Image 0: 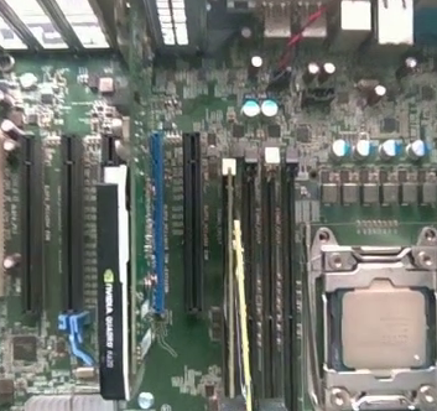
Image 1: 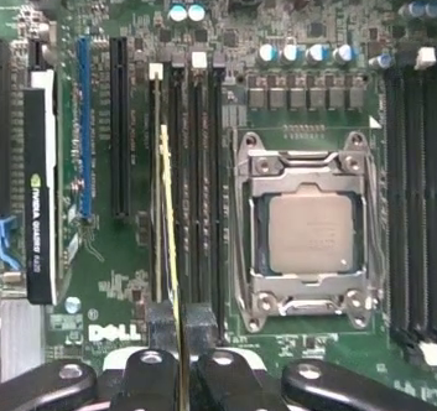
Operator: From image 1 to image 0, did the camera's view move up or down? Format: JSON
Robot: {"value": "up"}
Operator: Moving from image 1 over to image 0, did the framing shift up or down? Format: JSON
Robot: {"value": "up"}
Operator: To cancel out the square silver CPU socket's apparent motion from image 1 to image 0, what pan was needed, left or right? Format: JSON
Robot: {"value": "right"}
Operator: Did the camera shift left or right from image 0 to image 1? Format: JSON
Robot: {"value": "right"}
